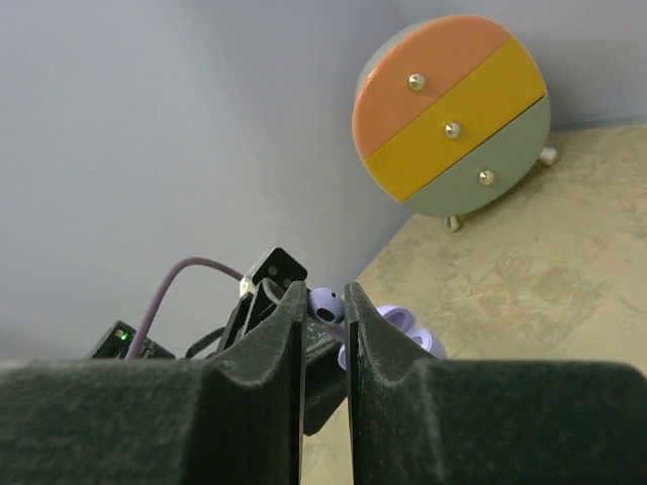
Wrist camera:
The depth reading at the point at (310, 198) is 69.6 centimeters.
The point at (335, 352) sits 21.8 centimeters from the camera.
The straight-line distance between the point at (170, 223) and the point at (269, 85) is 27.5 centimeters.
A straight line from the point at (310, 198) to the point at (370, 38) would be 28.9 centimeters long.
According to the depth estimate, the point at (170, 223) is 63.9 centimeters from the camera.
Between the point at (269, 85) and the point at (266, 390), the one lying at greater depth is the point at (269, 85).
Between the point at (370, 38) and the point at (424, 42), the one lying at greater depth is the point at (370, 38).
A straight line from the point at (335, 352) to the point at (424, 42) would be 38.6 centimeters long.
